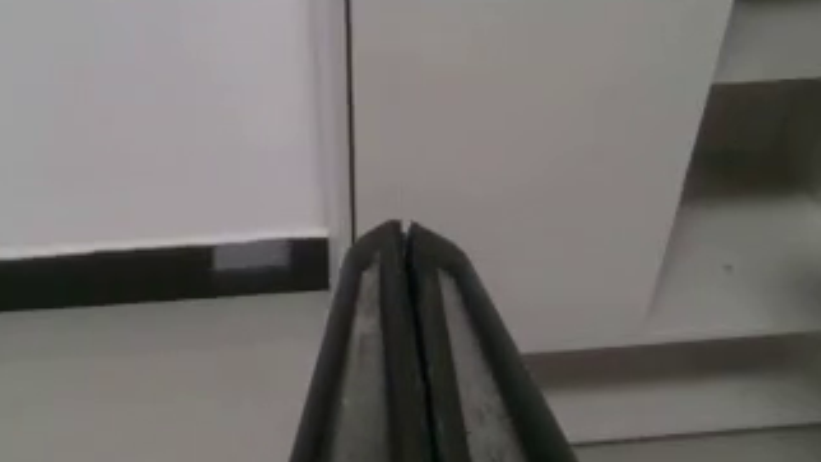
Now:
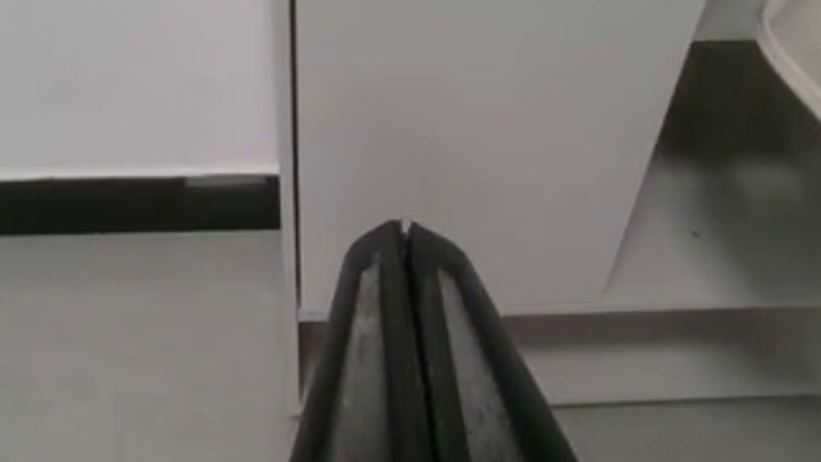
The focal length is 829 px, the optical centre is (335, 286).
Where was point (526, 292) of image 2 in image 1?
[568, 327]
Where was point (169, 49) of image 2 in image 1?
[219, 123]
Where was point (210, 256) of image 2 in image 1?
[261, 316]
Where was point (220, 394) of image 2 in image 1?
[279, 445]
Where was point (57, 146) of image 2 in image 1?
[116, 219]
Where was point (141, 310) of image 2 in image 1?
[199, 369]
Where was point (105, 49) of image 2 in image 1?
[161, 126]
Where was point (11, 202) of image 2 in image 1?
[73, 274]
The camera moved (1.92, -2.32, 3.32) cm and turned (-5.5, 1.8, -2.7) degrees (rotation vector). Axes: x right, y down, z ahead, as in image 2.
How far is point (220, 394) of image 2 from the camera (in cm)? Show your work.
Same point in image 1: (279, 445)
Lens distortion: small
Corrected for the turn = (279, 445) rotated by (5.5, -1.8, 2.7) degrees = (248, 361)
Shift in y = 361 - 394 = -33 px
Pixels from centre = 361 - 286 = 75 px
Depth = (focal length * move down - pixels from centre * move ahead) / shift = (829 * (-2.32) - 75 * 3.32) / (-33) = (-1923.28 - 249) / (-33) = -2172.28 / (-33) = 65.8 cm
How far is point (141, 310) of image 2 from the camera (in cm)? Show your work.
Same point in image 1: (199, 369)
Lens distortion: small
Corrected for the turn = (199, 369) rotated by (5.5, -1.8, 2.7) degrees = (171, 282)
Shift in x = 171 - 141 = 30 px
Pixels from centre = 171 - 335 = -164 px
Depth = (focal length * move right - pixels from centre * move ahead) / shift = (829 * 1.92 - (-164) * 3.32) / 30 = (1591.68 - (-544.48)) / 30 = 2136.16 / 30 = 71.2 cm
